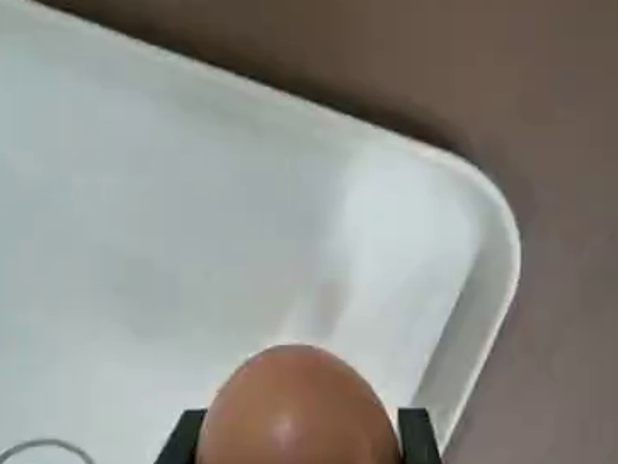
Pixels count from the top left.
how far is the surface at (555, 288) from the surface at (440, 320) in real life 36 millimeters
Would you say the surface at (193, 456) or the surface at (26, 327) is farther from the camera? The surface at (26, 327)
Need depth of the surface at (566, 415) from the camera. 204 millimeters
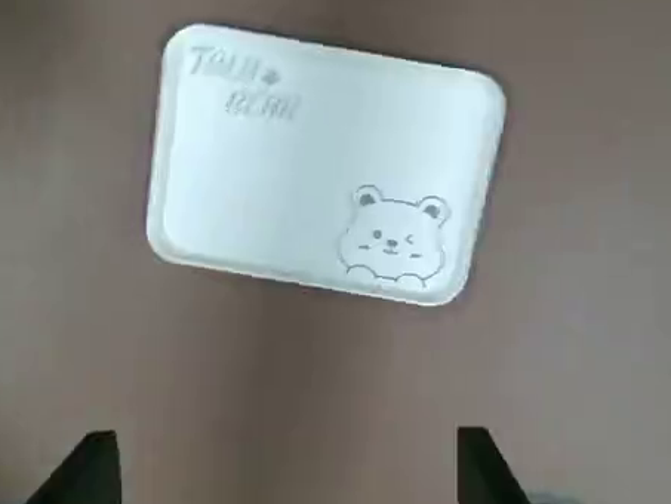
how far is the surface at (390, 436) from the surface at (458, 153) in real life 296 millimeters
Would you say the surface at (70, 495) or the surface at (354, 343) is farther from the camera? The surface at (354, 343)
Need depth of the surface at (493, 18) from the camera. 497 millimeters
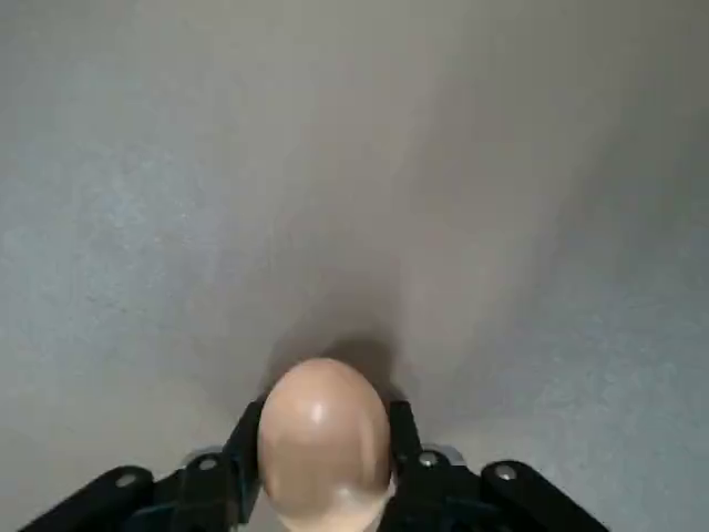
how far is the surface at (541, 254) from the surface at (638, 372) in real life 57 millimeters
Would you say the surface at (438, 452) or the surface at (534, 88) is farther from the camera? The surface at (534, 88)
Need depth of the surface at (541, 315) from the camera. 147 millimeters
